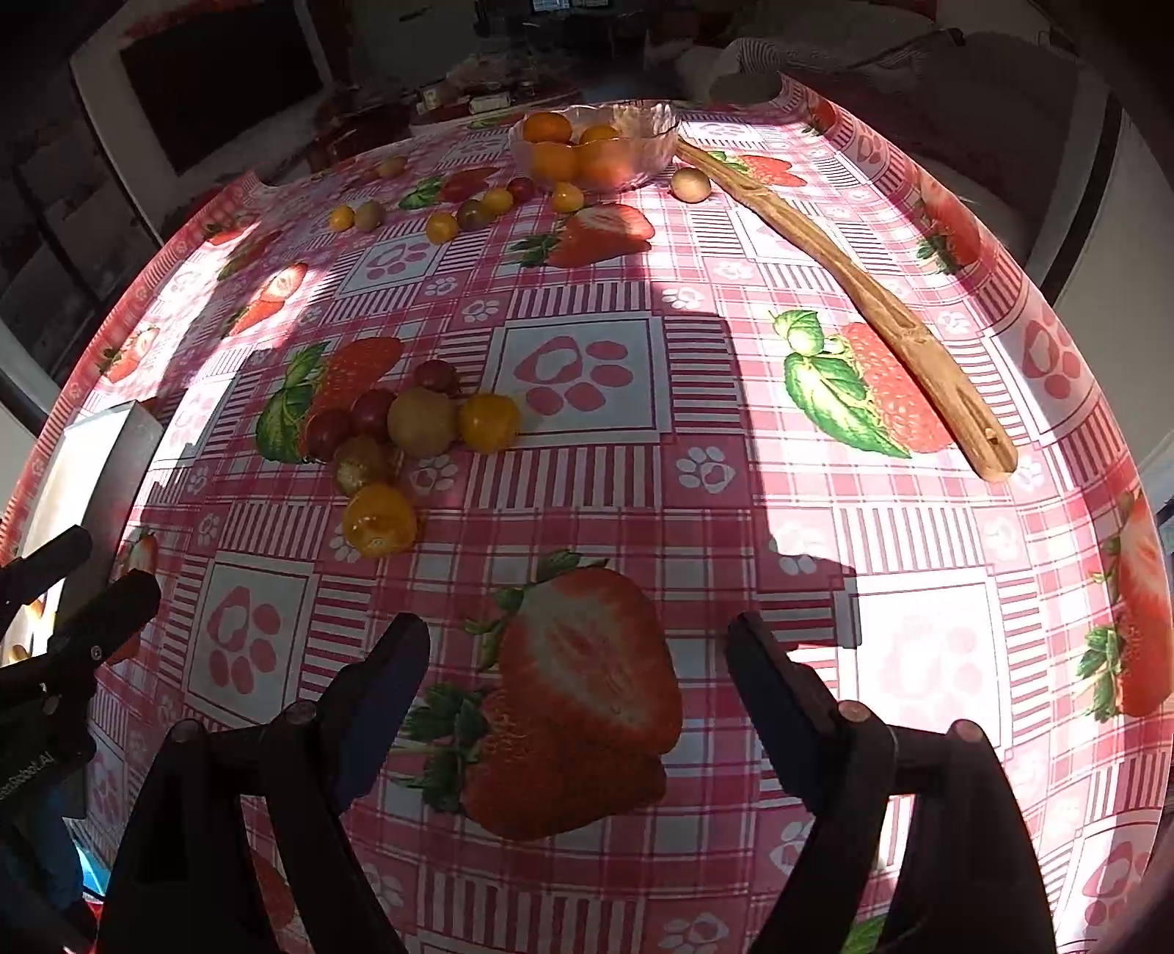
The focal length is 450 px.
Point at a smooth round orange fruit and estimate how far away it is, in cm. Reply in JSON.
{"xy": [540, 127], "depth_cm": 24.3}
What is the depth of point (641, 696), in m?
0.12
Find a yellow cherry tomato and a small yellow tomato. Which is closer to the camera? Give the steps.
Yellow cherry tomato: pixel (491, 419), depth ≈ 15.0 cm
Small yellow tomato: pixel (569, 197), depth ≈ 23.5 cm
Depths: 15.0 < 23.5
Closer: yellow cherry tomato
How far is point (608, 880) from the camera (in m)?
0.09
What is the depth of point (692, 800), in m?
0.10
